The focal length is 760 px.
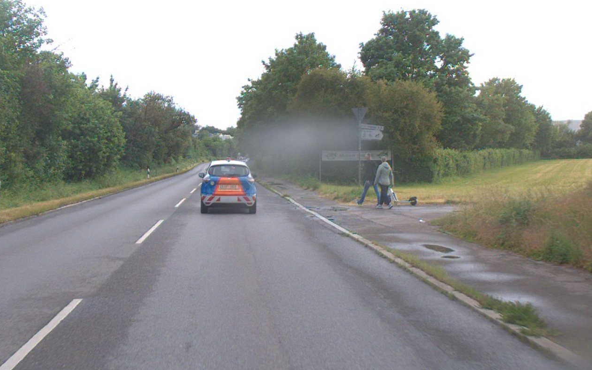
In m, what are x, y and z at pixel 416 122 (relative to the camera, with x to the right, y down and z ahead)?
(8.04, -3.99, 50.94)

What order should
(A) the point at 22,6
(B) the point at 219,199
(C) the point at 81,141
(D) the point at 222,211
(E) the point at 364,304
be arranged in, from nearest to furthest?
1. (E) the point at 364,304
2. (B) the point at 219,199
3. (D) the point at 222,211
4. (A) the point at 22,6
5. (C) the point at 81,141

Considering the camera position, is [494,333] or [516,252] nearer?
[494,333]

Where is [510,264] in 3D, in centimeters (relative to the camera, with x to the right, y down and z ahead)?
(313, 109, 1132)

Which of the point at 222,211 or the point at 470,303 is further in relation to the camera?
the point at 222,211

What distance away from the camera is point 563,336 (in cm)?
679

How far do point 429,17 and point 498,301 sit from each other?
64.9 m

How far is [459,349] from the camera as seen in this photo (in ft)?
21.4

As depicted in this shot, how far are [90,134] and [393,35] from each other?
1307 inches

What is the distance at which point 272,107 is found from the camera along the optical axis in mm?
77405

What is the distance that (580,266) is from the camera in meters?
10.6

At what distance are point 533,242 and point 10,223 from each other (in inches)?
542

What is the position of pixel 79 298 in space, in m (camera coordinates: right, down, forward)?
(-2.42, 1.21, 8.36)

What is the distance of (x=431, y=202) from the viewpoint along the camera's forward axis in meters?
26.3

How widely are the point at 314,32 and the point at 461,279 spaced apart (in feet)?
233

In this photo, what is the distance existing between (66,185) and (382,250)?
1222 inches

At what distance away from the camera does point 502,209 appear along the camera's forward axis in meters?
15.0

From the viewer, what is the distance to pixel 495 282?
974cm

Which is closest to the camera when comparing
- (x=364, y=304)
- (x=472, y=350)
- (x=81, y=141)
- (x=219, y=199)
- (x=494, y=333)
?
(x=472, y=350)

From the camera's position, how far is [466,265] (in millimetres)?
11262

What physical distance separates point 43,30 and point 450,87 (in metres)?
38.5

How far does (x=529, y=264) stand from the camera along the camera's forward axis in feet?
36.8
